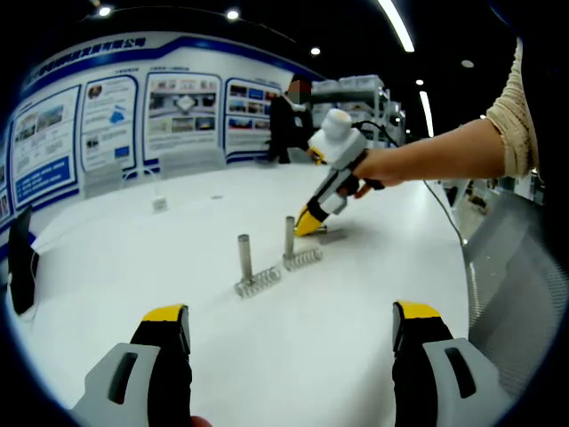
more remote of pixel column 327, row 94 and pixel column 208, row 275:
pixel column 327, row 94
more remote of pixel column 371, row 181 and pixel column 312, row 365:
pixel column 371, row 181
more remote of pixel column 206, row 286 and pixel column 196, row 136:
pixel column 196, row 136
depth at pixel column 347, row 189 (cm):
25.6
